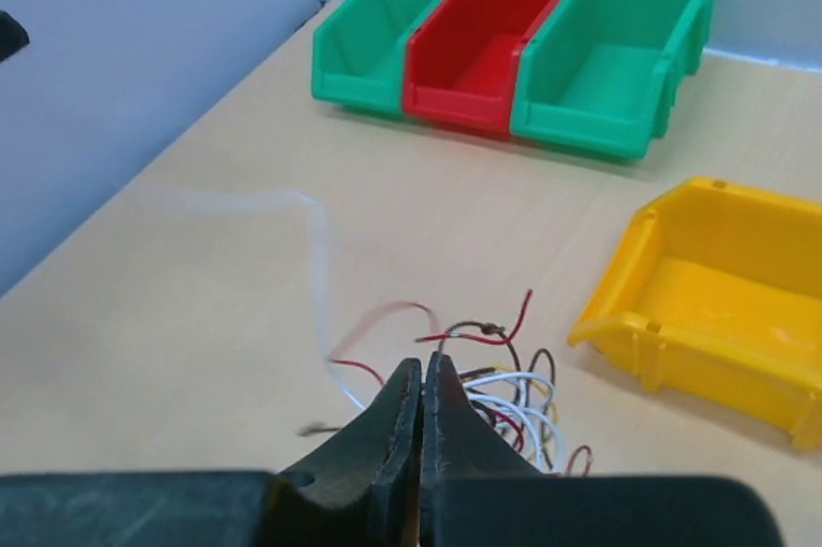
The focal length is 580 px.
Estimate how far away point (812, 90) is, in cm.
48.6
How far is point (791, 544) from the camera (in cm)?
30.4
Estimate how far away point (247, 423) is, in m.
0.436
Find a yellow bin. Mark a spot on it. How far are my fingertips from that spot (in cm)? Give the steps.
Where the fingertips would meet: at (427, 369), depth ~ 14.9 cm
Yellow bin: at (797, 206), depth ~ 33.3 cm
Forward = object depth - fingertip depth = 33.3 - 14.9 = 18.4 cm
Right of the fingertips ~ 20.8 cm
Down from the fingertips ~ -7.1 cm
Distance = sqrt(forward**2 + right**2 + down**2) = sqrt(18.4**2 + 20.8**2 + (-7.1)**2) = 28.7 cm
